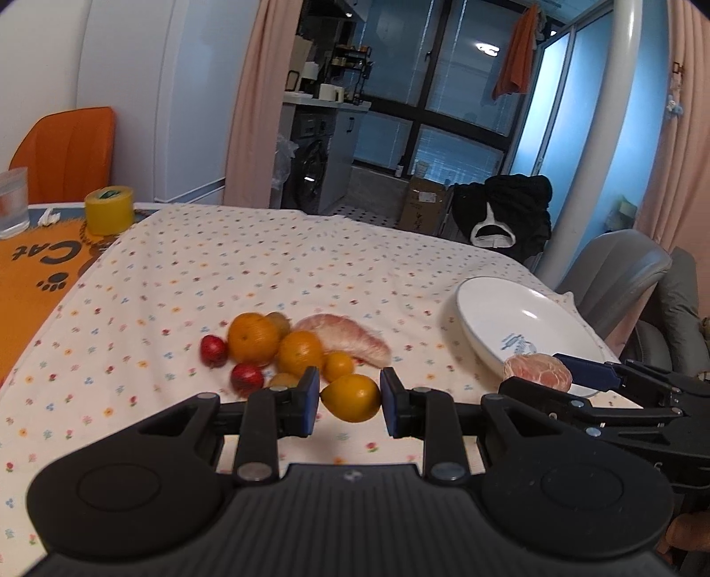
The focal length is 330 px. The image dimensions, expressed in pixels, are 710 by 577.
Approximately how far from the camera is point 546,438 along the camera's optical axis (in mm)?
64

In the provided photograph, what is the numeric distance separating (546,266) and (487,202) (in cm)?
38.6

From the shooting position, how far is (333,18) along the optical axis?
1980 millimetres

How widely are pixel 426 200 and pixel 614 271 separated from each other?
5.470 feet

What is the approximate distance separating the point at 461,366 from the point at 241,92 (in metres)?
1.127

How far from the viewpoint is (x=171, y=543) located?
36 mm

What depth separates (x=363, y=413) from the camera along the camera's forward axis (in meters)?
0.139

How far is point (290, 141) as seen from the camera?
135.9 cm

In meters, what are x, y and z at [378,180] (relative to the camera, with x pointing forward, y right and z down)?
(2.714, 0.222, -0.998)

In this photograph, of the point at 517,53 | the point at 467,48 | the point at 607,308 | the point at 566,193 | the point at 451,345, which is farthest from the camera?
the point at 467,48

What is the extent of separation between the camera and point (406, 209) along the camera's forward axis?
8.205ft

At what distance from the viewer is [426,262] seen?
494 mm

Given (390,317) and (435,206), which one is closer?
(390,317)

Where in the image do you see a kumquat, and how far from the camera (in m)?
[350,397], 0.139 m

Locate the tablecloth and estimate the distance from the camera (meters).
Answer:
(266,266), 0.382 meters

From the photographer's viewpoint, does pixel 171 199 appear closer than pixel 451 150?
Yes

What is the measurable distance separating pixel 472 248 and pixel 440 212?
1.959m

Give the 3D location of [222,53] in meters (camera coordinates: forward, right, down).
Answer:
(0.770, -0.407, -0.765)

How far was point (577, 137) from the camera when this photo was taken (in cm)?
119.3
